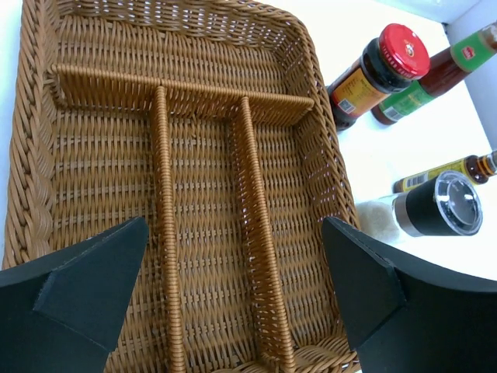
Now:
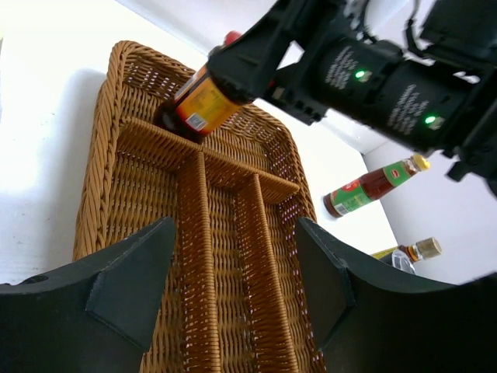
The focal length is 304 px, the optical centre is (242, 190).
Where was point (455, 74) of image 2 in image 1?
out of view
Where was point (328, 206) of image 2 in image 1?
[376, 111]
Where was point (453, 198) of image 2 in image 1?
out of view
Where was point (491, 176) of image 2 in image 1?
moved
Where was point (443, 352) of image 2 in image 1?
on the gripper
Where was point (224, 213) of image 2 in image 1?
[218, 149]
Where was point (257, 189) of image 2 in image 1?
[245, 117]
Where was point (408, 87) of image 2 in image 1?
out of view
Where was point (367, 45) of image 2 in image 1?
out of view
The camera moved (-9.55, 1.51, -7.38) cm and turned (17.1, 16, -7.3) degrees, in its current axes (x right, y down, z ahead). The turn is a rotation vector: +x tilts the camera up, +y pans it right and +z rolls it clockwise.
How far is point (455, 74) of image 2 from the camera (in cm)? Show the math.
Same point in image 1: out of view, so can't triangulate
Depth by eye ≈ 19.6 cm
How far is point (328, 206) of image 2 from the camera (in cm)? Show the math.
Same point in image 1: (376, 111)
Lens distortion: small
With the camera's turn undone = (376, 111) rotated by (-17.1, -16, 7.3) degrees = (284, 217)
Parallax in x = 284 − 328 = -44 px
Pixels from centre = 284 − 242 = 42 px
Depth = (focal length × move right − pixels from centre × move ahead) / parallax = (304 × (-9.55) − 42 × (-7.38)) / (-44) = (-2903.2 − (-309.96)) / (-44) = -2593.24 / (-44) = 58.9 cm
